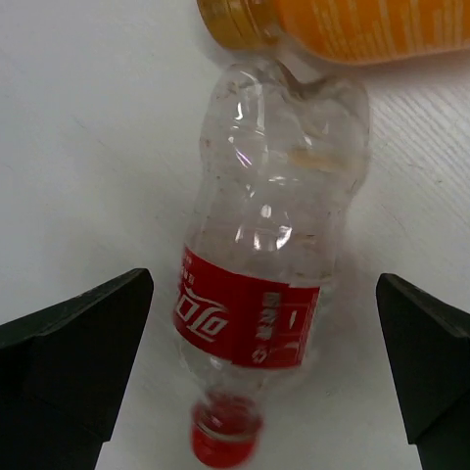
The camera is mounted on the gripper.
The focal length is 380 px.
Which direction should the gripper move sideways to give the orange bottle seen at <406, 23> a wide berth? left
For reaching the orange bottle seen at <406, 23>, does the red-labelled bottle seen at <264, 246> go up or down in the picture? up
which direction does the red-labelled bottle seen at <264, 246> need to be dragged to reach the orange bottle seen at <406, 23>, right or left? right
